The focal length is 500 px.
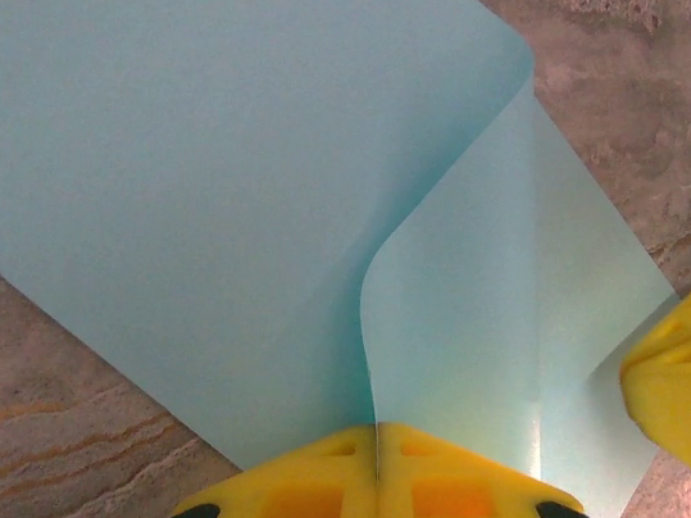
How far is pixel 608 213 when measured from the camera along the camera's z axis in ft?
0.395

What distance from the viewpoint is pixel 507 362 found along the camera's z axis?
0.351 ft

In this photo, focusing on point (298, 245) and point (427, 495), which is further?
point (298, 245)

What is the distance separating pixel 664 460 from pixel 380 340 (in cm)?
9.0

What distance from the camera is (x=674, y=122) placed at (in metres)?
0.130

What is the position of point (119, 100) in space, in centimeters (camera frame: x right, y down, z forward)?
(-3.6, -2.6, 8.3)

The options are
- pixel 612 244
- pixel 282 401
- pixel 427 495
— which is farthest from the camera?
pixel 612 244

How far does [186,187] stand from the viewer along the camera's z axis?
86 mm

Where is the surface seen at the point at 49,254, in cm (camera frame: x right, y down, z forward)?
(-4.5, -0.1, 7.9)

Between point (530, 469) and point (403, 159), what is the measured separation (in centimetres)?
7.3

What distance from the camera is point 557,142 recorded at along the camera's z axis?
0.115 metres

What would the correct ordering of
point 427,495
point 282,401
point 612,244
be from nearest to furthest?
point 427,495 → point 282,401 → point 612,244

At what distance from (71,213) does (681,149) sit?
144mm

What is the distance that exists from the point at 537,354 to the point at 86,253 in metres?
0.092

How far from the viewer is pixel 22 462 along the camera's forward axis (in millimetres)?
77

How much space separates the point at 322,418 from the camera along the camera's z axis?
0.093 meters

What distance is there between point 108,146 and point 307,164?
33 mm

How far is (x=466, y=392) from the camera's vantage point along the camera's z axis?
10.3 centimetres

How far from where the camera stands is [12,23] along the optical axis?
0.078 meters

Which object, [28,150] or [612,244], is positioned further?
[612,244]

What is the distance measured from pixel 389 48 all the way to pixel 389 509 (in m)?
0.083

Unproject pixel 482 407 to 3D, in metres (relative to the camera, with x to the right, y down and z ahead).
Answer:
(0.029, 0.031, 0.105)
